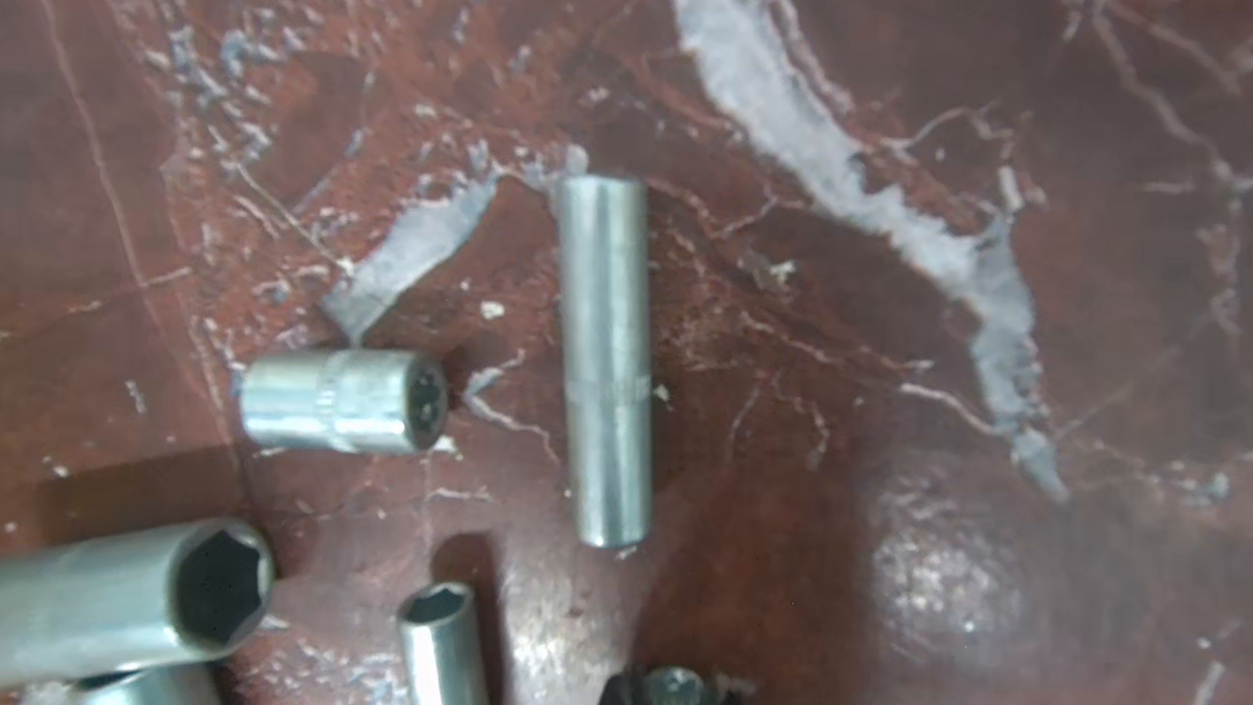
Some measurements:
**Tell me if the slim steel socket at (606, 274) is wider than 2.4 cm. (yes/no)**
no

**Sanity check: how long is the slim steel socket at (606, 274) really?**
4.7 cm

